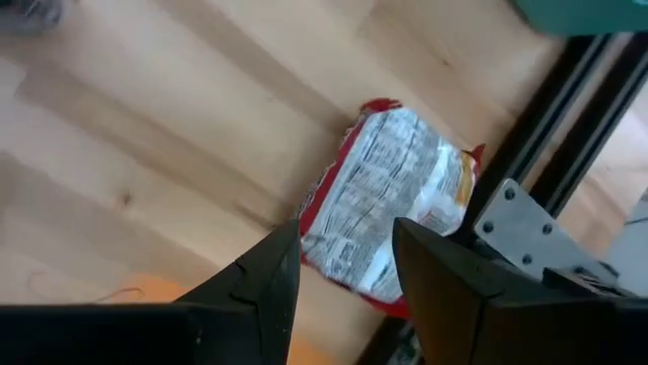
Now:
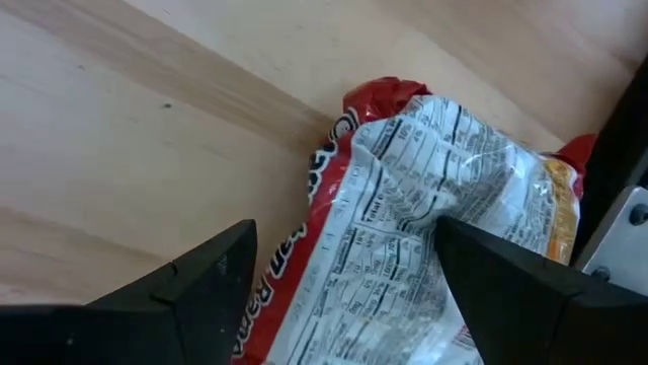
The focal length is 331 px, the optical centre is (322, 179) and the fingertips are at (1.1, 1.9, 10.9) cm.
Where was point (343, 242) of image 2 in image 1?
[352, 169]
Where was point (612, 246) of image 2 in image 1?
[495, 210]
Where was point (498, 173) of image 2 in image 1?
[435, 150]
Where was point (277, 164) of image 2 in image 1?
[320, 136]
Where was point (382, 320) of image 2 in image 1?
[369, 218]
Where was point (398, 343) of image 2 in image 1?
[375, 234]
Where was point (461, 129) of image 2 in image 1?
[419, 125]
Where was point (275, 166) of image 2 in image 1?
[319, 137]
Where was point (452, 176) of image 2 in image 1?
[415, 144]
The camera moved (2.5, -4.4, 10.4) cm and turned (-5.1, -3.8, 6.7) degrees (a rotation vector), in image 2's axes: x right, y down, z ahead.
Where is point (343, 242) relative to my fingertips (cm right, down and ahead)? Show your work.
Same point in image 1: (352, 169)
Lens distortion: small
With the camera's turn undone = (352, 169) rotated by (5.1, 3.8, -6.7) degrees = (371, 134)
Disparity in y = 134 − 242 = -108 px
Pixels from centre = 134 − 179 = -45 px
Depth = (focal length × move down − pixels from centre × move ahead) ÷ disparity = (331 × (-4.4) − (-45) × 10.4) ÷ (-108) = (-1456.4 − (-468)) ÷ (-108) = -988.4 ÷ (-108) = 9.2 cm
Right of the camera = (x − centre x) × depth ÷ focal length = (343 − 322) × 9.2 ÷ 331 = 0.6 cm
Down from the camera = (y − centre y) × depth ÷ focal length = (242 − 179) × 9.2 ÷ 331 = 1.8 cm
From the fingertips = (right, down, depth) − fingertips = (0.6, 1.8, 9.2) − (1.1, 1.9, 10.9) = (-0.5, -0.1, -1.7) cm
Would closing now pinch that exact spot? yes
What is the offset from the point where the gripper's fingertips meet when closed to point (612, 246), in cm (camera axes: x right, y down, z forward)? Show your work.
Same point in image 1: (495, 210)
Lens distortion: small
With the camera's turn undone = (495, 210) rotated by (5.1, 3.8, -6.7) degrees = (524, 159)
Disparity in x = 524 − 612 = -88 px
Pixels from centre = 524 − 322 = 202 px
Depth = (focal length × move right − pixels from centre × move ahead) ÷ disparity = (331 × 2.5 − 202 × 10.4) ÷ (-88) = (827.5 − 2100.8) ÷ (-88) = -1273.3 ÷ (-88) = 14.5 cm
Right of the camera ≈ 12.9 cm
Down from the camera ≈ 3.0 cm
From the fingertips = (right, down, depth) − fingertips = (12.9, 3.0, 14.5) − (1.1, 1.9, 10.9) = (11.8, 1.1, 3.6) cm
Would closing now pinch that exact spot? no
